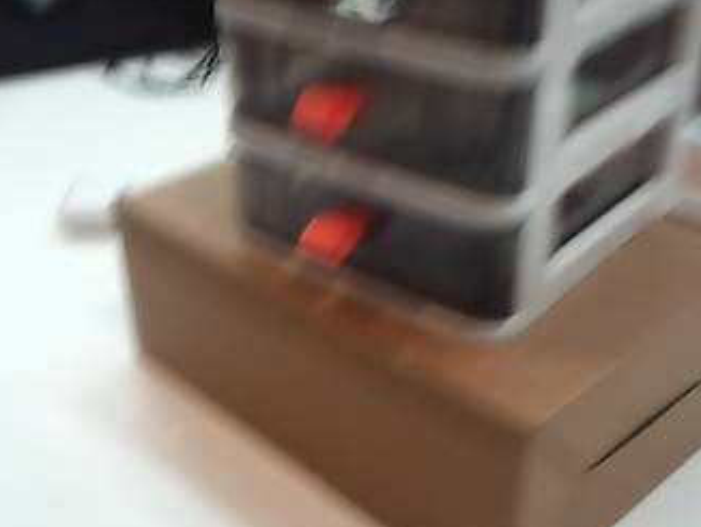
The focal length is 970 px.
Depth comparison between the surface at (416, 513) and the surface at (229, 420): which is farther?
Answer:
The farther one is the surface at (229, 420).
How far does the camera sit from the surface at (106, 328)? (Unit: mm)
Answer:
It's roughly 515 mm from the lens.
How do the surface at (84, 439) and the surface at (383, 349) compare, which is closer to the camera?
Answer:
The surface at (383, 349) is closer.
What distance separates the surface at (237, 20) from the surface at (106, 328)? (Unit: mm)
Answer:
Best guess: 218 mm.
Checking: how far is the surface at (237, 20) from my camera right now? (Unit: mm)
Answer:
356 mm from the camera.
